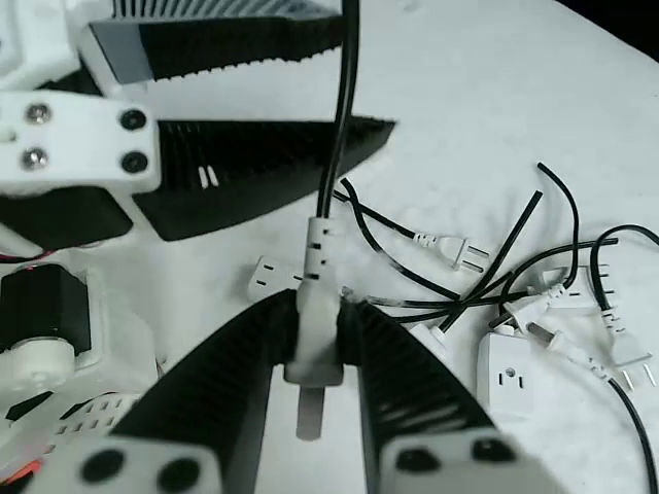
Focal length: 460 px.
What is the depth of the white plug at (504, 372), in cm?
26.9
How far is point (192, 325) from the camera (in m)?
0.304
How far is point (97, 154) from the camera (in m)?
0.095
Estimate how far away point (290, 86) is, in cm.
40.2
